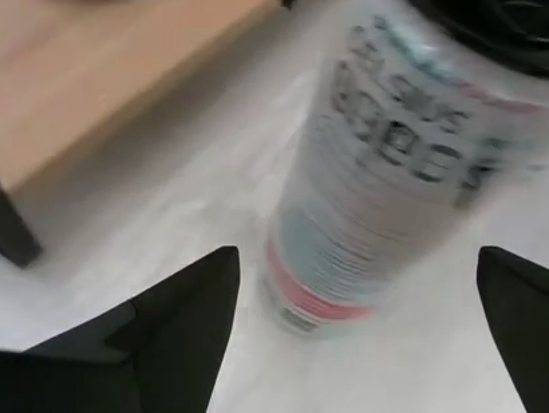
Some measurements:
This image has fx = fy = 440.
In gripper coordinates, the offset from the fingertips to the shelf board at 46,63 is 12.5 centimetres to the left, 4.3 centimetres up and 9.2 centimetres forward.
